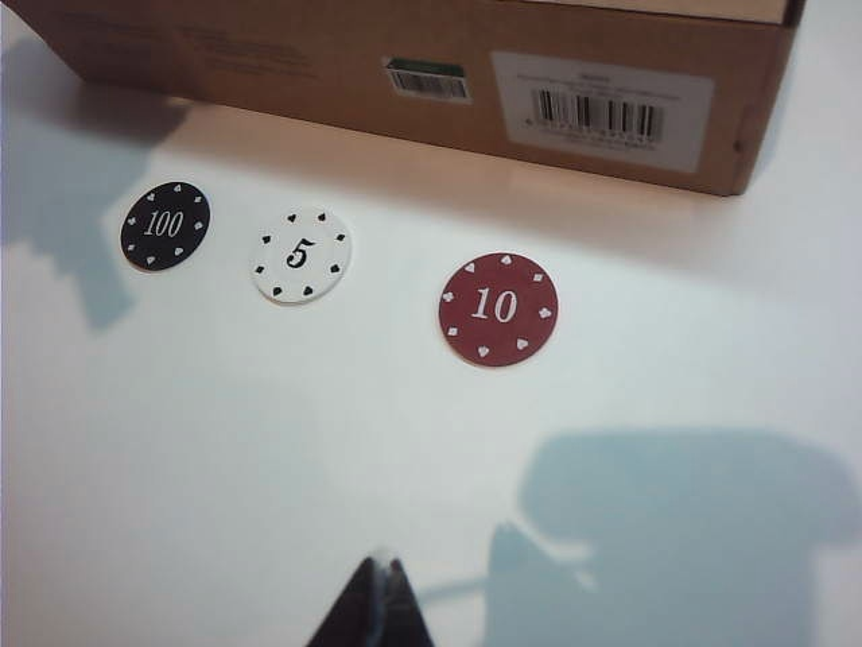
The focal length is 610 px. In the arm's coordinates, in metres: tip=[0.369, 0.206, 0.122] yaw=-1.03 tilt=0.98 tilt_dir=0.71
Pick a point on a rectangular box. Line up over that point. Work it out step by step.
Rectangular box: pixel (651, 90)
Where the gripper would land: (482, 574)
Error right in the picture ≈ 0.054 m
Error up in the picture ≈ 0.118 m
Picture right, in the arm's axes = (cos(yaw), sin(yaw)) = (cos(-1.03), sin(-1.03)) = (0.515, -0.857)
Picture up, in the arm's axes = (-sin(yaw), cos(yaw)) = (0.857, 0.515)
Move = error right × picture right + error up × picture up = 0.054 × (0.515, -0.857) + 0.118 × (0.857, 0.515) = (0.129, 0.014) m
New position = tip + move = (0.369, 0.206) + (0.129, 0.014) = (0.498, 0.220) m
Length of the move = √(0.129² + 0.014²) = 0.130 m
Already lined up (within 0.02 m)? 0.130 ≥ 0.02, so no
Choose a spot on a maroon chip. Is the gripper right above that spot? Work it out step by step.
Maroon chip: pixel (499, 302)
Where the gripper would land: (482, 574)
Error right in the picture ≈ 0.006 m
Error up in the picture ≈ 0.080 m
Picture right, in the arm's axes = (cos(yaw), sin(yaw)) = (cos(-1.03), sin(-1.03)) = (0.515, -0.857)
Picture up, in the arm's axes = (-sin(yaw), cos(yaw)) = (0.857, 0.515)
Move = error right × picture right + error up × picture up = 0.006 × (0.515, -0.857) + 0.080 × (0.857, 0.515) = (0.072, 0.036) m
New position = tip + move = (0.369, 0.206) + (0.072, 0.036) = (0.441, 0.242) m
Length of the move = √(0.072² + 0.036²) = 0.080 m
Lined up (within 0.02 m)? 0.080 ≥ 0.02, so no
